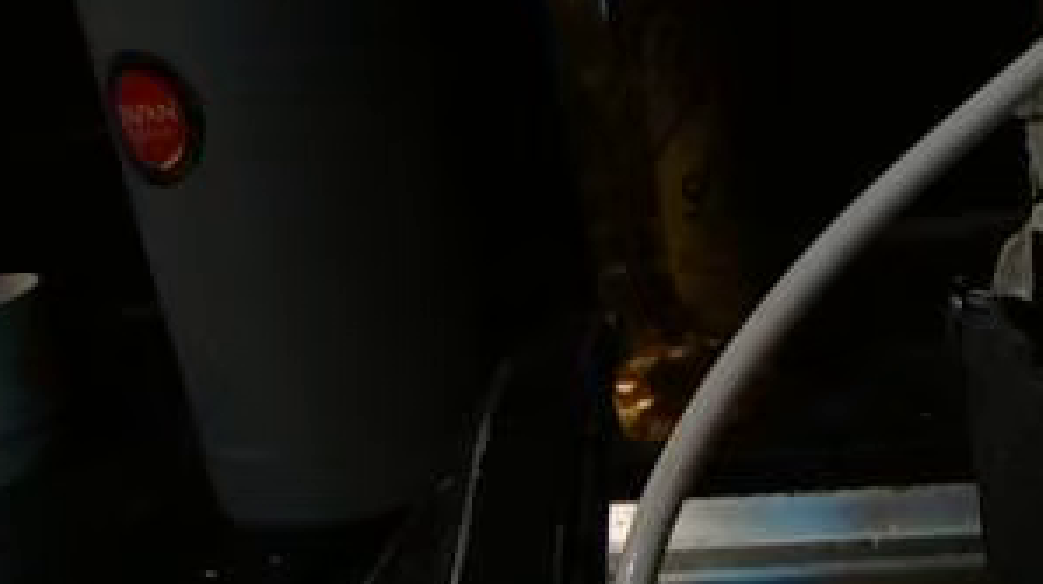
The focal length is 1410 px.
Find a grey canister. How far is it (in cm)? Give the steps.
Position in the image: (274, 1)
Edges: (139, 221), (468, 135)
Size in pixels = sqrt((468 - 139)^2 + (221 - 135)^2) = 340 px
Real size: about 12.2 cm
Depth = focal length * real size / size in pixels = 1410 * 12.2 / 340 = 50.6 cm
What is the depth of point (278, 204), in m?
0.492
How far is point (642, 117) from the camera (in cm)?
52.2
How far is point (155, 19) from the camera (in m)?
0.481
